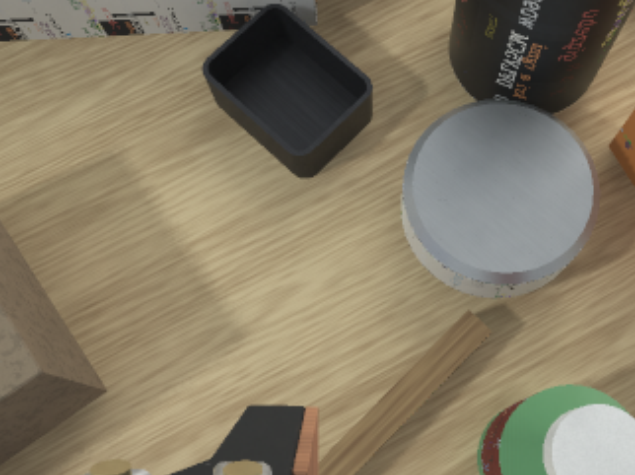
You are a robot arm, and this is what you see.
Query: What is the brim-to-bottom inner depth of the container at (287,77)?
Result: approximately 2.5 centimetres
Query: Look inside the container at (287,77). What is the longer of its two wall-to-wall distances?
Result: approximately 6.3 centimetres
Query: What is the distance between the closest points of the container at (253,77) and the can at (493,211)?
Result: approximately 3.1 centimetres
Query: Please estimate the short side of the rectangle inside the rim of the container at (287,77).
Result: approximately 4.6 centimetres
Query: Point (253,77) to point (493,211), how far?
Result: approximately 14.0 centimetres
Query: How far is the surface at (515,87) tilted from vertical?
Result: approximately 0°
